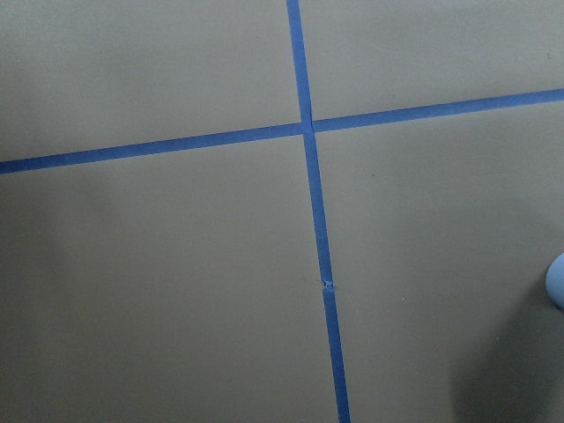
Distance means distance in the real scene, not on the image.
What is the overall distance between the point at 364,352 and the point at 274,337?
7.8 cm

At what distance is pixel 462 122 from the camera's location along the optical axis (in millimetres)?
343

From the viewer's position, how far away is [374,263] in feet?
1.146

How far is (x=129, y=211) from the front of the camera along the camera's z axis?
346mm

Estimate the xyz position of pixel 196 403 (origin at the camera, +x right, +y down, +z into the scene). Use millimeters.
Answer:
(-75, 164, 355)

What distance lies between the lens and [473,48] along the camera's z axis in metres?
0.339

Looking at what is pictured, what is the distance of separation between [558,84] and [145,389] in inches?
17.15

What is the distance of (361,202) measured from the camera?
1.137ft

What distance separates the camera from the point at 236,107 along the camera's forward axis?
1.122ft

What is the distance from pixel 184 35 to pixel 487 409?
0.411 m

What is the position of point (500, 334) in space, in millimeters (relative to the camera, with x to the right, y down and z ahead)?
(187, 104, 352)

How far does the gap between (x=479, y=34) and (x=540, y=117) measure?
8.6 centimetres

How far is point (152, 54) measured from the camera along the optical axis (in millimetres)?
340

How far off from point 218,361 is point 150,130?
205 mm

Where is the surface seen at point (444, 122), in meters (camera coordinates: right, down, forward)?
(0.135, -0.077, 0.343)

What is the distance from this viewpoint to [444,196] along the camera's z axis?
0.346 m

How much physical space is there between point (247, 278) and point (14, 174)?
0.215m

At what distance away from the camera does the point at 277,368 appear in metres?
0.353
